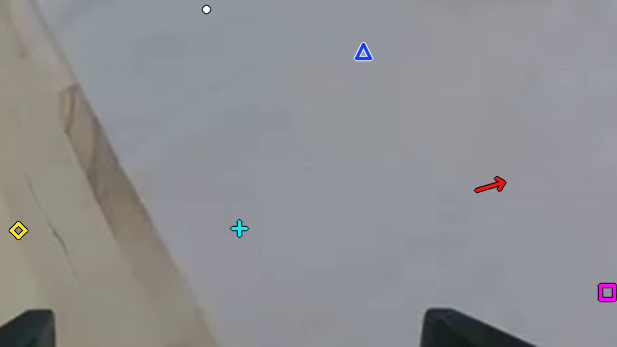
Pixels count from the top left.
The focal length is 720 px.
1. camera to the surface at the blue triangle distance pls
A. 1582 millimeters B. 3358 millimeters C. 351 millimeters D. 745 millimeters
C. 351 millimeters
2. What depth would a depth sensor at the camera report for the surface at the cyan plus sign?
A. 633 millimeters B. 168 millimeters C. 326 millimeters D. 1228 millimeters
C. 326 millimeters
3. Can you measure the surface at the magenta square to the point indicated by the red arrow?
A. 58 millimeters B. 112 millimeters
A. 58 millimeters
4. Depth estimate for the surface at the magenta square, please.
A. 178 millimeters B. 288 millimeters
B. 288 millimeters
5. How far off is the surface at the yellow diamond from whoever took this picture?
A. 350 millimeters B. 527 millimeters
A. 350 millimeters
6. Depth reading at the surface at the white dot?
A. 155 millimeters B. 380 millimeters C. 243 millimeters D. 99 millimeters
B. 380 millimeters
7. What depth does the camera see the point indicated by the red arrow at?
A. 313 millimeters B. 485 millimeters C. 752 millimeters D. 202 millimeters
A. 313 millimeters
